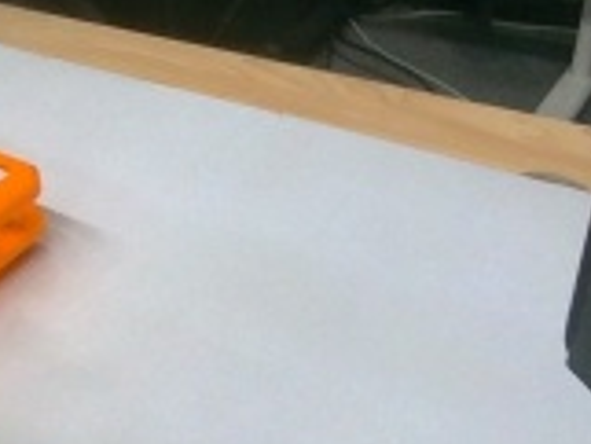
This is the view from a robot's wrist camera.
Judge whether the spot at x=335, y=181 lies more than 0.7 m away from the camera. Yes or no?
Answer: no
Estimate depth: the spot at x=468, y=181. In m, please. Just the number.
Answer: 0.436
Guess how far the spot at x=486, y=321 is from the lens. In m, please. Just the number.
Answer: 0.356
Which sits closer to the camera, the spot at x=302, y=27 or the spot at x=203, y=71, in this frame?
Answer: spot at x=203, y=71
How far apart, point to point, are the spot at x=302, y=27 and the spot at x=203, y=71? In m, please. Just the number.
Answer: 1.312
